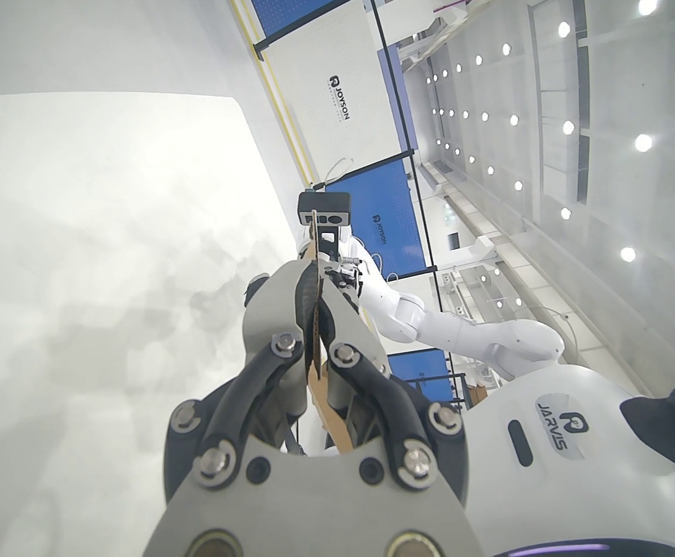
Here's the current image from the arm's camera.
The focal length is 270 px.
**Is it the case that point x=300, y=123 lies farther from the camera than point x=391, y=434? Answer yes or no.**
yes

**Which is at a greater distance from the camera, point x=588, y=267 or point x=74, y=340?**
point x=588, y=267

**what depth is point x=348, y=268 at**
1.4 feet

